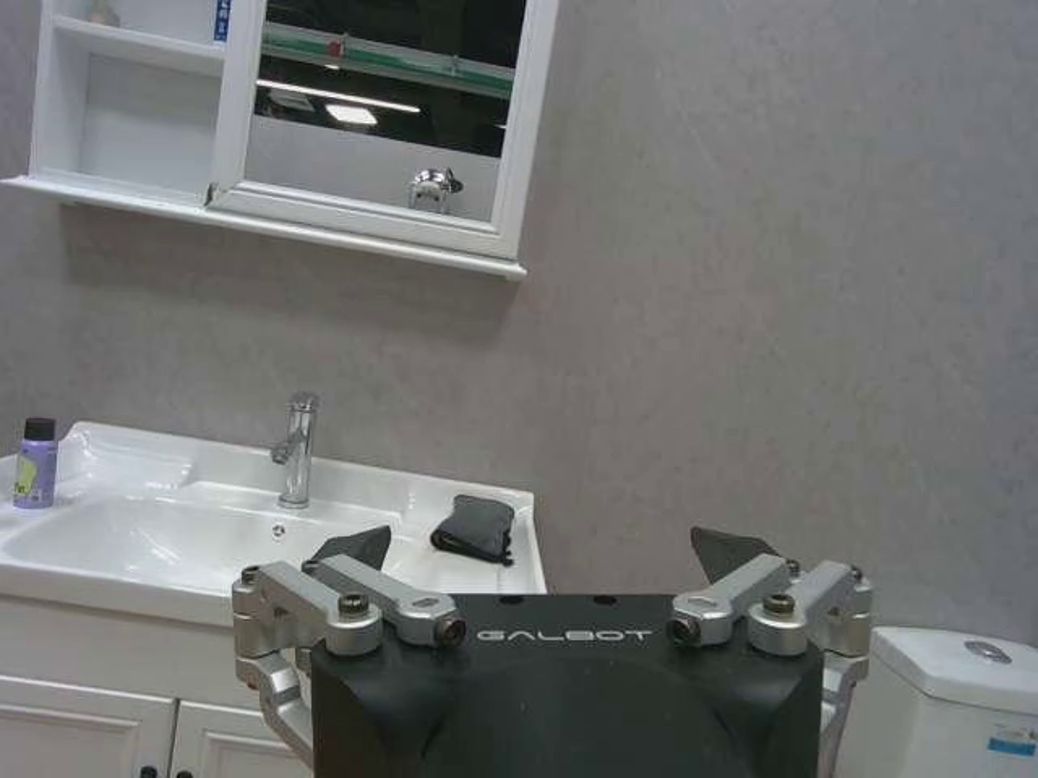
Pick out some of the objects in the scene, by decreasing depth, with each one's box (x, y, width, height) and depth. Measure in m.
- white toilet: [837, 627, 201, 151]; 1.017 m
- chrome faucet: [271, 392, 49, 117]; 1.006 m
- black folded cloth: [430, 494, 84, 73]; 0.967 m
- white vanity cabinet: [5, 0, 553, 279]; 0.964 m
- white sink: [0, 423, 545, 203]; 0.942 m
- purple bottle: [13, 418, 45, 91]; 0.837 m
- white vanity cabinet: [0, 676, 175, 102]; 0.667 m

